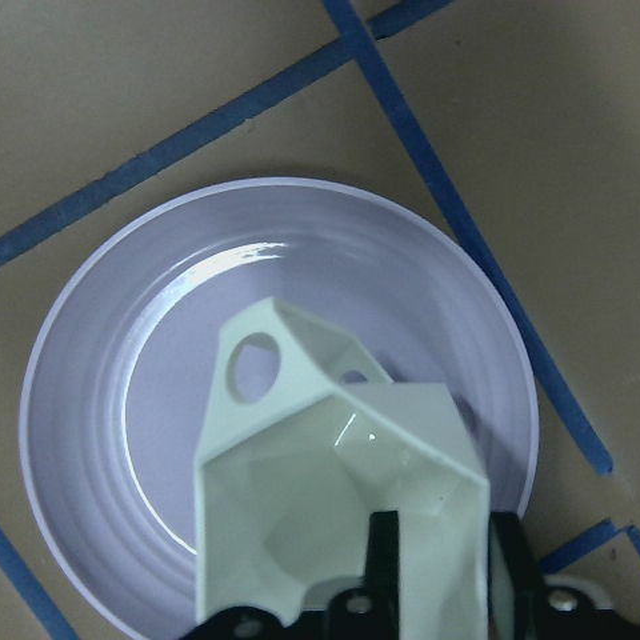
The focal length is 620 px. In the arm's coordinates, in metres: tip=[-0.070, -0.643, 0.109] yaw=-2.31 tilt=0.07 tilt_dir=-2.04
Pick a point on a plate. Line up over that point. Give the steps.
Plate: at (119, 376)
Spot straight below the gripper: (443, 525)
Gap right in the image: about -0.120 m
Gap up in the image: about 0.029 m
Image right, in the arm's axes = (cos(yaw), sin(yaw)) = (cos(-2.31), sin(-2.31)) = (-0.674, -0.739)
Image up, in the arm's axes = (-sin(yaw), cos(yaw)) = (0.739, -0.674)
Move = gap right * image right + gap up * image up = -0.120 * (-0.674, -0.739) + 0.029 * (0.739, -0.674) = (0.102, 0.069) m
Target = tip + move = (-0.070, -0.643) + (0.102, 0.069) = (0.032, -0.574) m
Length of the move = sqrt(0.102^2 + 0.069^2) = 0.123 m
Already lined up (within 0.02 m)? 0.123 >= 0.02, so no
